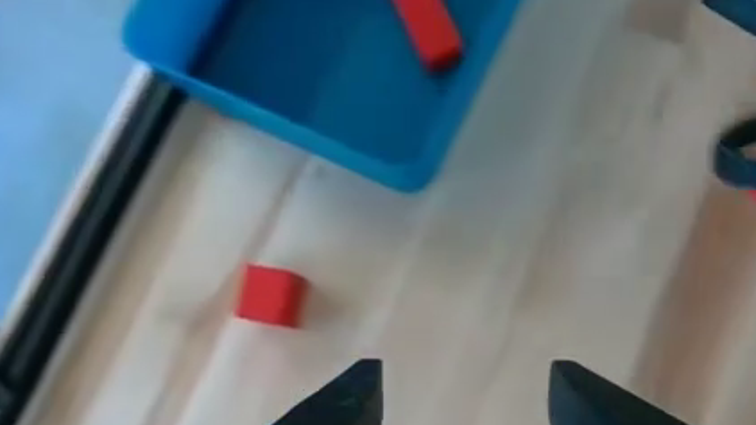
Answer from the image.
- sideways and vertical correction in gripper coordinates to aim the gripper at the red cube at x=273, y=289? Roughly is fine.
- It's 9 cm left and 5 cm down in the gripper's frame.
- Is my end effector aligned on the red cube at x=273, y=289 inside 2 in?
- No.
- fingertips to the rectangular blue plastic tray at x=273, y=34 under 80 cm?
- Yes.
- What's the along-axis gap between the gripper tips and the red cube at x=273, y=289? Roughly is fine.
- 20 cm or so.
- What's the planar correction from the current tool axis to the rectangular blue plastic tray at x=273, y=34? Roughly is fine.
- Move 11 cm left and 8 cm up.
